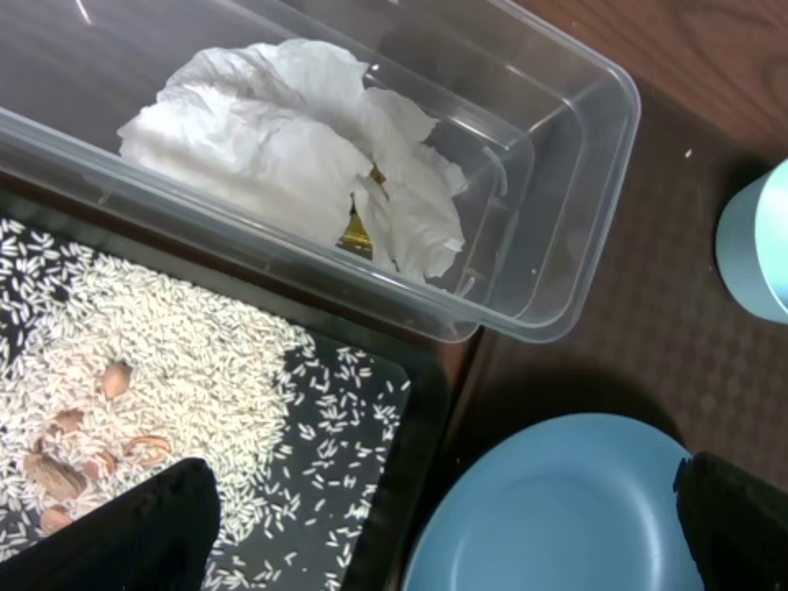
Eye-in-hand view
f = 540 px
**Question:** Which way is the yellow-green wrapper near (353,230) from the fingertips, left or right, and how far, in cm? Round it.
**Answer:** The lateral move that lines the hand up with the yellow-green wrapper near (353,230) is 4 cm to the left.

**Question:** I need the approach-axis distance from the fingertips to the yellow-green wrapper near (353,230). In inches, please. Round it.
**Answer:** Along the tool axis, the yellow-green wrapper near (353,230) sits beyond the tool tip by 6 in.

